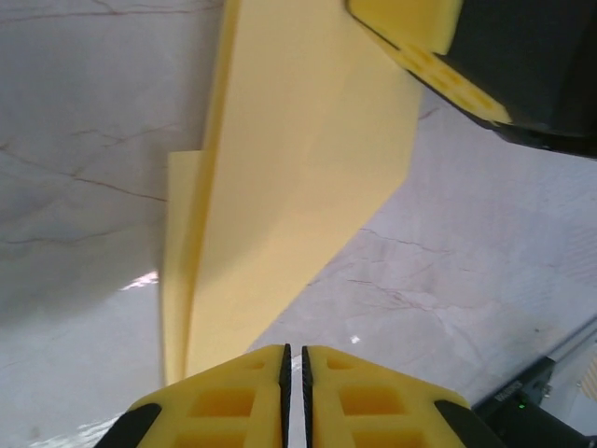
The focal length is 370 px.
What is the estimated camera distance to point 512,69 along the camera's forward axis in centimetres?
9.1

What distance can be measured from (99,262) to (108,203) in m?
0.017

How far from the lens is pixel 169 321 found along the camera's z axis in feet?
0.389

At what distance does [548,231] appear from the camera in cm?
28.9

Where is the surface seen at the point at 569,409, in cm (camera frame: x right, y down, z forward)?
(43.0, 28.6, 56.5)

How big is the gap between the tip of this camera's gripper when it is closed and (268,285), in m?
0.048

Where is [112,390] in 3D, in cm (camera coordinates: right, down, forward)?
(-5.7, 5.2, 11.5)

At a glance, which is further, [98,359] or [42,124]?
[98,359]

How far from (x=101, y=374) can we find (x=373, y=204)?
0.118 meters

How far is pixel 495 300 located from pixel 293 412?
0.184m

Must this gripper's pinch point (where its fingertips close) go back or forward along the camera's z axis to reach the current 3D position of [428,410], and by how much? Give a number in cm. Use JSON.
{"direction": "back", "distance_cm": 3.3}

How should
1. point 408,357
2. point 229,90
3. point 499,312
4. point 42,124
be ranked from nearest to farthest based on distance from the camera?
1. point 42,124
2. point 229,90
3. point 408,357
4. point 499,312

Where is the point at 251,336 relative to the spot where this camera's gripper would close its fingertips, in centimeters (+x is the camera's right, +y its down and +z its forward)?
(-1.7, 0.8, 4.8)

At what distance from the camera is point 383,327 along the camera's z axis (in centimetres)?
19.3

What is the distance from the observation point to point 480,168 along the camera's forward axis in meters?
0.199

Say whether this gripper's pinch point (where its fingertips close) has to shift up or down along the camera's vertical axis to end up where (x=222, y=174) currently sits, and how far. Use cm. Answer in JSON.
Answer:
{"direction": "up", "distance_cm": 5.1}

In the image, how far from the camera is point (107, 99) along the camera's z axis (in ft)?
0.292

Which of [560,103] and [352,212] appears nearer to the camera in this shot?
[560,103]

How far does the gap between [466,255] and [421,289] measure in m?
0.043

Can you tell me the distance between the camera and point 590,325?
0.490 meters

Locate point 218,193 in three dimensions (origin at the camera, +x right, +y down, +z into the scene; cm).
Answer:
(-2.3, -1.0, 11.4)

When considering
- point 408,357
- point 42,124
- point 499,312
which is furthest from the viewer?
point 499,312

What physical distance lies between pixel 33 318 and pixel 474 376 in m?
0.311

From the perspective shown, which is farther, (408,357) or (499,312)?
(499,312)

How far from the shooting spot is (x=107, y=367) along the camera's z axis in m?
0.111

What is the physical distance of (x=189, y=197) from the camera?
0.359 ft

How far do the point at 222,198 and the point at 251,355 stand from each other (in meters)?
0.052
